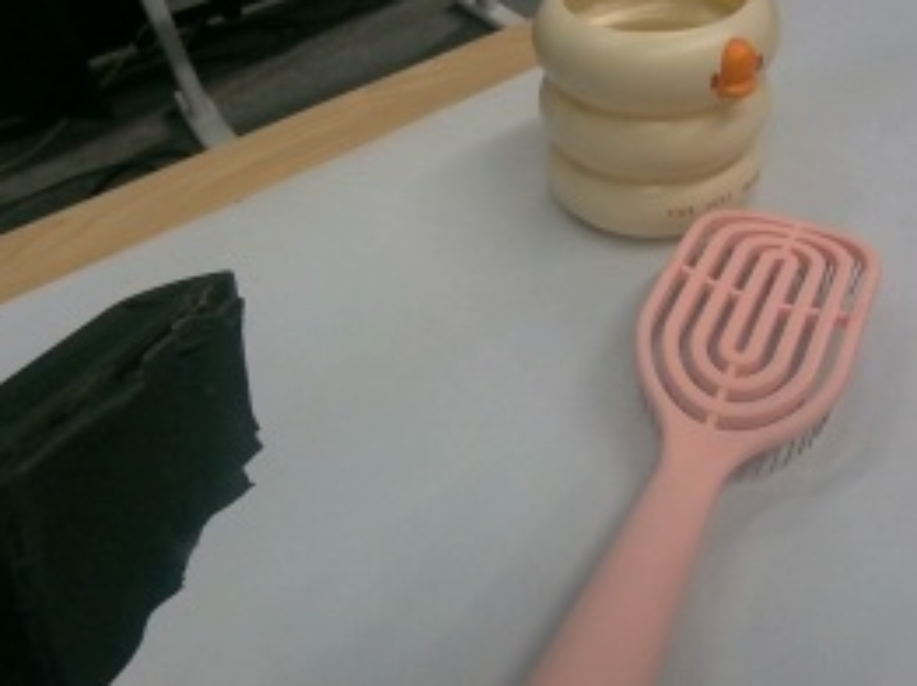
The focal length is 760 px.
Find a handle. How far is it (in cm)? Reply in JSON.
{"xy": [603, 656], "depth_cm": 18.7}
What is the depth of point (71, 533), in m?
0.06
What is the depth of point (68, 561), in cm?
6.2
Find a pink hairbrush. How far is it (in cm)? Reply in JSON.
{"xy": [754, 320], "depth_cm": 27.2}
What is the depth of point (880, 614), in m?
0.22
